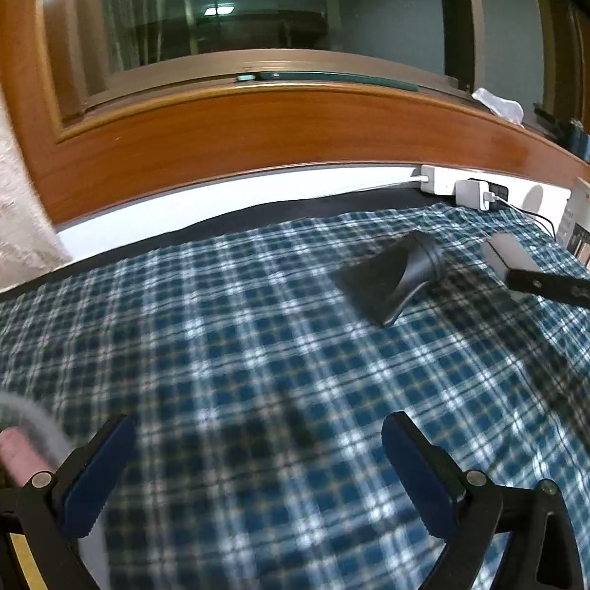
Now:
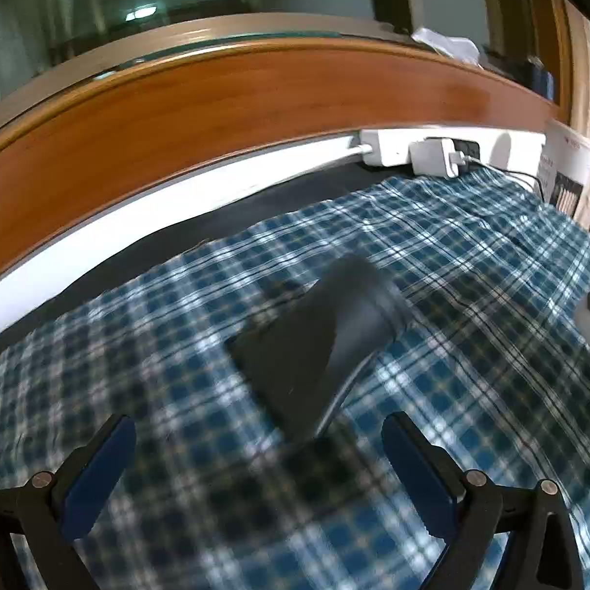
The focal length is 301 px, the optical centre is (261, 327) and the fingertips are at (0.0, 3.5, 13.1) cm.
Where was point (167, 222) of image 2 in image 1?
[265, 201]
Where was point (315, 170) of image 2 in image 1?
[383, 187]
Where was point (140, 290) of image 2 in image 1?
[260, 236]
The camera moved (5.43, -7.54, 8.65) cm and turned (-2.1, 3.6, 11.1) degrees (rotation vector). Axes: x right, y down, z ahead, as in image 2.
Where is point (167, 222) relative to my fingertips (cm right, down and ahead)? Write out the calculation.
Match in image 1: (265, 201)
Lens distortion: too large to triangulate
Estimated depth ≈ 26.2 cm
Right of the camera ≈ -8.9 cm
Down from the camera ≈ -9.9 cm
From the fingertips = (right, down, depth) - fingertips = (-8.9, -9.9, 26.2) - (0.0, 3.5, 13.1) = (-8.9, -13.4, 13.1) cm
If I closed now, would that point be between the fingertips? no
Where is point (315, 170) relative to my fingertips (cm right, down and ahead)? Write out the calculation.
Match in image 1: (383, 187)
Lens distortion: too large to triangulate
Estimated depth ≈ 29.2 cm
Right of the camera ≈ 5.9 cm
Down from the camera ≈ -17.1 cm
From the fingertips = (right, down, depth) - fingertips = (5.9, -17.1, 29.2) - (0.0, 3.5, 13.1) = (5.9, -20.6, 16.1) cm
If I closed now, would that point be between the fingertips? no
